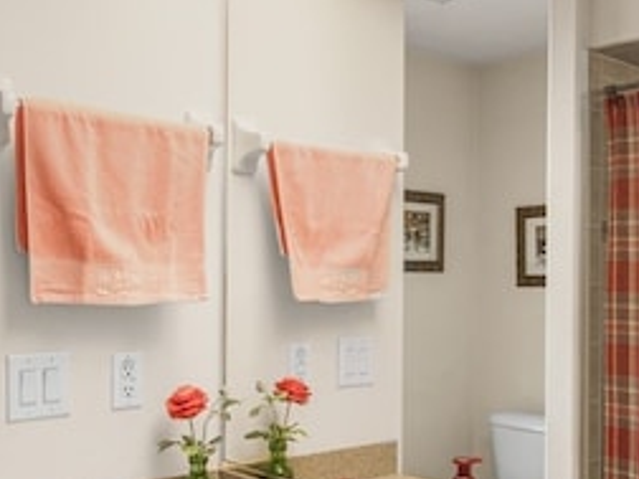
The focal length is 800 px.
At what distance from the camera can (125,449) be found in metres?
1.62

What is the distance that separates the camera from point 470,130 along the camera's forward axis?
1.33 meters

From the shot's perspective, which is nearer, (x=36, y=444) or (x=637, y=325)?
(x=637, y=325)

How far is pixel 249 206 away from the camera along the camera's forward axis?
72.0 inches

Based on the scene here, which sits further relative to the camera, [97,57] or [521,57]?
[97,57]

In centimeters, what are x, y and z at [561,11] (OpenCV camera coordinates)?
(35, -33, 121)

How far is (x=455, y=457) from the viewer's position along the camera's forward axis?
1.36 meters

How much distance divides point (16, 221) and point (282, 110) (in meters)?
0.63

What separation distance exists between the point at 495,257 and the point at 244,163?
0.72 meters

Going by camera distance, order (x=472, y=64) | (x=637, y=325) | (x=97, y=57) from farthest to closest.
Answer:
1. (x=97, y=57)
2. (x=472, y=64)
3. (x=637, y=325)

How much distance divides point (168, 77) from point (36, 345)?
2.07 feet

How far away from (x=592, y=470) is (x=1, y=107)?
115cm

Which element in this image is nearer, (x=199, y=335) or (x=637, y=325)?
(x=637, y=325)

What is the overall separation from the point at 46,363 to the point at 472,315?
812 millimetres

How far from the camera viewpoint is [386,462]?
1.50 m

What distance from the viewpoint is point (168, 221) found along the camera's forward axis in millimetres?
1615

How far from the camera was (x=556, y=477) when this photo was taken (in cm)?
122

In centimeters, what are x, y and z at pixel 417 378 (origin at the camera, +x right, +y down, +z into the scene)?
(17, 25, 142)

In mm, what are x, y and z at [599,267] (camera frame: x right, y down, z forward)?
(393, 42, 1157)

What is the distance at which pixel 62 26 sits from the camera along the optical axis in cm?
158

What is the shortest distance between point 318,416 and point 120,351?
437mm

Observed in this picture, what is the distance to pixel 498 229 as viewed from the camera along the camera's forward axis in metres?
1.28

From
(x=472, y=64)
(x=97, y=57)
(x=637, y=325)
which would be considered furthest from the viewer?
(x=97, y=57)
